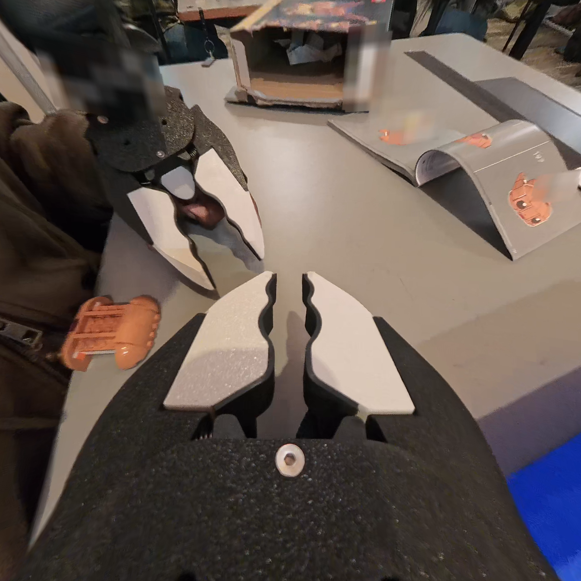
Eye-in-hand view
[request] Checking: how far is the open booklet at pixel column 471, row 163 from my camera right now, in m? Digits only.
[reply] 0.247
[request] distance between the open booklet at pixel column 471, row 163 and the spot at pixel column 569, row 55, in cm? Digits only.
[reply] 432.4
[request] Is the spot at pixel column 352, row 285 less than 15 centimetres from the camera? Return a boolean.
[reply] False
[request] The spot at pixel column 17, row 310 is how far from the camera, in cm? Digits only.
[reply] 17.5
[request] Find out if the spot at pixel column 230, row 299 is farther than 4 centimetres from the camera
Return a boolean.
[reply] True
